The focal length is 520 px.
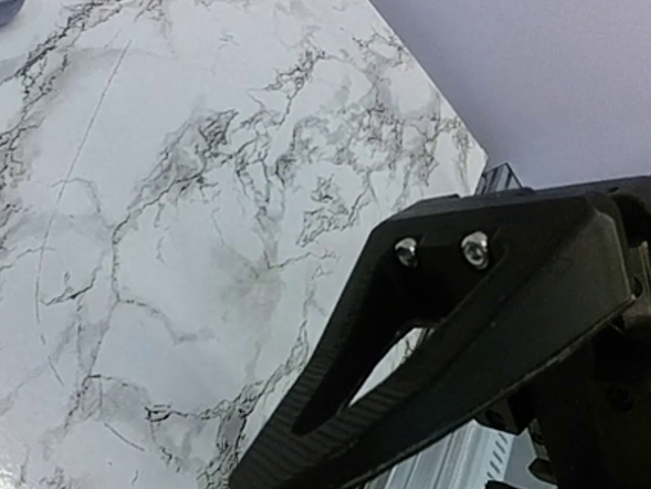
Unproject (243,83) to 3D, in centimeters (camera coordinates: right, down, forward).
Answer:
(-5.9, -11.5, 35.5)

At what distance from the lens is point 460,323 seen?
0.080 m

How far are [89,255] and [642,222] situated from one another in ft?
0.759

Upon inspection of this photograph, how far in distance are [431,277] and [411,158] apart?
0.377 m

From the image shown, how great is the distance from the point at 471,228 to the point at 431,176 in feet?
1.306

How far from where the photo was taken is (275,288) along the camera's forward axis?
0.309m

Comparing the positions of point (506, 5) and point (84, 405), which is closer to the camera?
point (84, 405)

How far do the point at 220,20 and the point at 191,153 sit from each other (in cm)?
13.0

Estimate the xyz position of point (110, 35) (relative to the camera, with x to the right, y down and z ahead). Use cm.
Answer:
(-13.6, -13.2, 29.0)

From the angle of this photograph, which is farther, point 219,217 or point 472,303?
point 219,217

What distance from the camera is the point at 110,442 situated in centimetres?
20.9

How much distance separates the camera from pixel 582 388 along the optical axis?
0.360 ft

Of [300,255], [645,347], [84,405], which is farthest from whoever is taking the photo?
[300,255]

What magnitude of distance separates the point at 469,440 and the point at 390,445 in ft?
1.149

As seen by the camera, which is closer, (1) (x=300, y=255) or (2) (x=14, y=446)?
(2) (x=14, y=446)

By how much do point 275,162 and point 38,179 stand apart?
0.531 feet

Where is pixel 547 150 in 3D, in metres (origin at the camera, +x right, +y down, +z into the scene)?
(0.278, -0.124, 0.606)

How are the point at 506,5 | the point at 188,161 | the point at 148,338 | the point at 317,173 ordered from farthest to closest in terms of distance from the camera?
the point at 506,5
the point at 317,173
the point at 188,161
the point at 148,338

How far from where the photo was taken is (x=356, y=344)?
10.5 centimetres

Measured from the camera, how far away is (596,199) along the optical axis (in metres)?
0.080

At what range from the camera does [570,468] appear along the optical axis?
123 mm

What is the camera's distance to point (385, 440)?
0.075m

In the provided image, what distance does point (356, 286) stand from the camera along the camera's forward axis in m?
0.113
